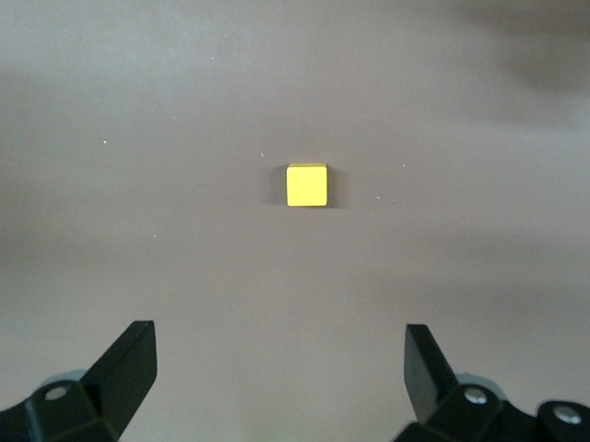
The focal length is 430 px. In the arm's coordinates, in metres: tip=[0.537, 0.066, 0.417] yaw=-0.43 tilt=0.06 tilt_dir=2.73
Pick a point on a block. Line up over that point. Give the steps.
Block: at (305, 177)
Where the gripper would land: (320, 192)
Gap right in the picture ~ -0.018 m
Gap up in the picture ~ 0.019 m
Picture right, in the arm's axes = (cos(yaw), sin(yaw)) = (cos(-0.43), sin(-0.43)) = (0.909, -0.417)
Picture up, in the arm's axes = (-sin(yaw), cos(yaw)) = (0.417, 0.909)
Move = gap right * picture right + gap up * picture up = -0.018 * (0.909, -0.417) + 0.019 * (0.417, 0.909) = (-0.008, 0.025) m
Goal = tip + move = (0.537, 0.066) + (-0.008, 0.025) = (0.529, 0.091) m
Distance to move = sqrt((-0.008)**2 + 0.025**2) = 0.026 m
Already lined up (within 0.02 m)? 0.026 >= 0.02, so no
